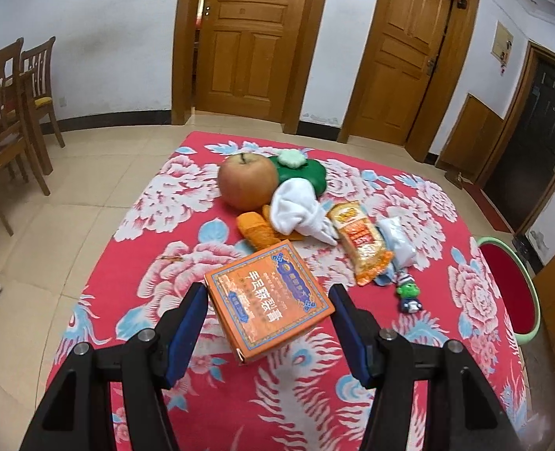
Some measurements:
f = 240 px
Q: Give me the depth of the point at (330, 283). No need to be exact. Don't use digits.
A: nine inches
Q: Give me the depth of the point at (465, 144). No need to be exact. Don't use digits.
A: seventy-three inches
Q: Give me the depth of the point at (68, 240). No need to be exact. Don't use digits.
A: thirty-one inches
